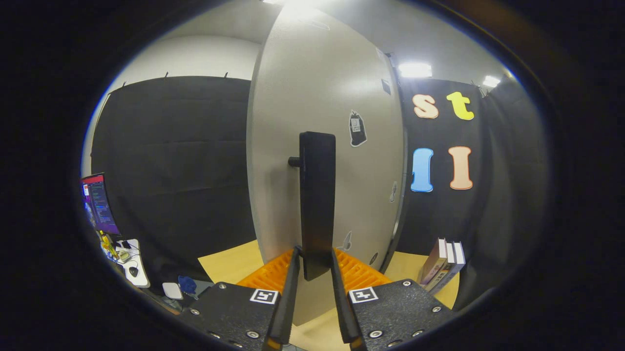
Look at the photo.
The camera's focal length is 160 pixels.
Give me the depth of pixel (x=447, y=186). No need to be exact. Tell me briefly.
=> Close to 63 cm.
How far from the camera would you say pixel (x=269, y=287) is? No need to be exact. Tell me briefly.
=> Somewhere near 7 cm.
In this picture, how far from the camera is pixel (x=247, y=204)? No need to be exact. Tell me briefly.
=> The camera is 73 cm from pixel (x=247, y=204).
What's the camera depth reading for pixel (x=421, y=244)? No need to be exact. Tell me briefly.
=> I'd estimate 71 cm.
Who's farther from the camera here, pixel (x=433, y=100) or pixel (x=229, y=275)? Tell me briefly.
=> Pixel (x=433, y=100), it's more distant.
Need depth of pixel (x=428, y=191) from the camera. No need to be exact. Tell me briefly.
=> About 70 cm from the camera.
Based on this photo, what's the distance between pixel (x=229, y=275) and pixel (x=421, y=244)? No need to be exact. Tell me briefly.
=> approx 103 cm
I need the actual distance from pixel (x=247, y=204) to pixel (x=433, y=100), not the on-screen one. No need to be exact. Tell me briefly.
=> Somewhere around 124 cm.
